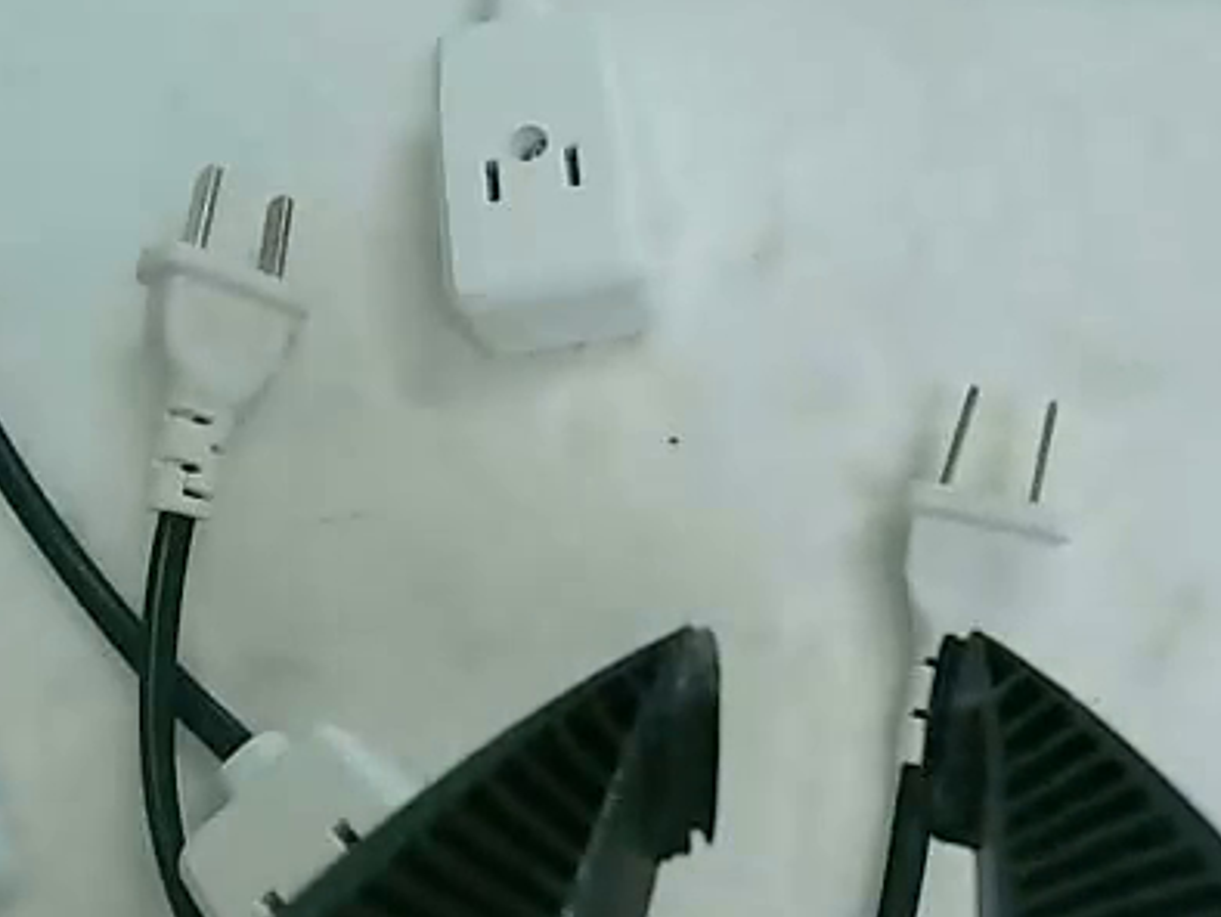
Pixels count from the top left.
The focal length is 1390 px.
Operator: Pick the item nearer the photo's right edge: the two-prong plug or the face-up socket?
A: the face-up socket
B: the two-prong plug
Robot: B
Operator: Suppose a hand passes sideways just in front of the lens, blocking the two-prong plug later than the face-up socket. From which side, left or right, did it enter?
A: right
B: left
Robot: B
Operator: Sweeping a ruler's edge top-to-bottom across the picture, which object does it meet first, the two-prong plug or the face-up socket?
A: the two-prong plug
B: the face-up socket
Robot: B
Operator: With pixel rows counted downward from the top edge, which has the smaller row number, the face-up socket or the two-prong plug?
A: the face-up socket
B: the two-prong plug
Robot: A
